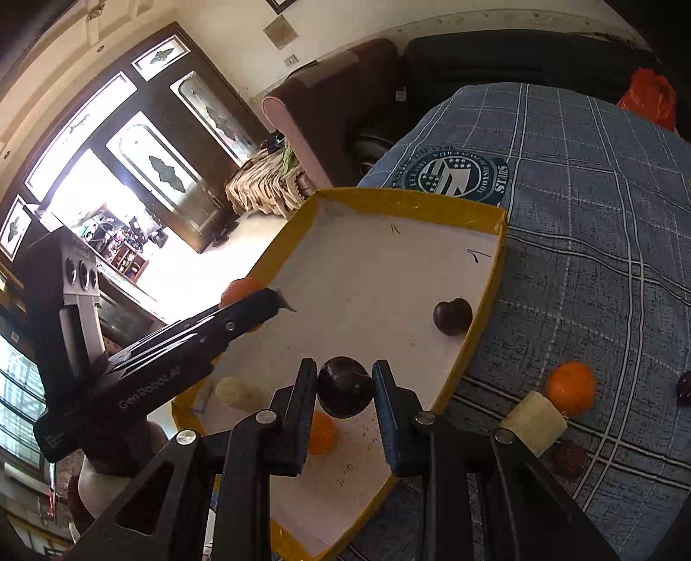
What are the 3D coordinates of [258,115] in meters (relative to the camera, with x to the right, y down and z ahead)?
(-0.985, -2.182, 2.505)

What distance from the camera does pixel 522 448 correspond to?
5.5 cm

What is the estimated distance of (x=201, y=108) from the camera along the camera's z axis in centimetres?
207.2

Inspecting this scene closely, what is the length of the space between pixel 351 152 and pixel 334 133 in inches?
5.62

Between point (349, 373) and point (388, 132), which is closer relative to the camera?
point (349, 373)

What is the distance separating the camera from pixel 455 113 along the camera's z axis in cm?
36.2

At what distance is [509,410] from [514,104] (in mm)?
497

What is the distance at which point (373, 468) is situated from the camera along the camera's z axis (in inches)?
6.31

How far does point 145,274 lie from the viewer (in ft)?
12.323

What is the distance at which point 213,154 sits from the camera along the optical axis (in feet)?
7.883

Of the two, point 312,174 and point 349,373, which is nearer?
point 349,373

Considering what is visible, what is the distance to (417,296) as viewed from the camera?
8.70 inches

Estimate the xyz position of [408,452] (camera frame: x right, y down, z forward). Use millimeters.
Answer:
(19, 44, 65)

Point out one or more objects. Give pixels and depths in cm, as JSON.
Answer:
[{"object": "dark plum", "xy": [344, 392], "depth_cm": 10.1}]

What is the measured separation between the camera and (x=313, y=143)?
111.4 cm

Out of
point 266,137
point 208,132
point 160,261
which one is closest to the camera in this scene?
point 208,132

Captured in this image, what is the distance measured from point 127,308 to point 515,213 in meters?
3.207

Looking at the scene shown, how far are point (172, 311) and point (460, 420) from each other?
2.801m
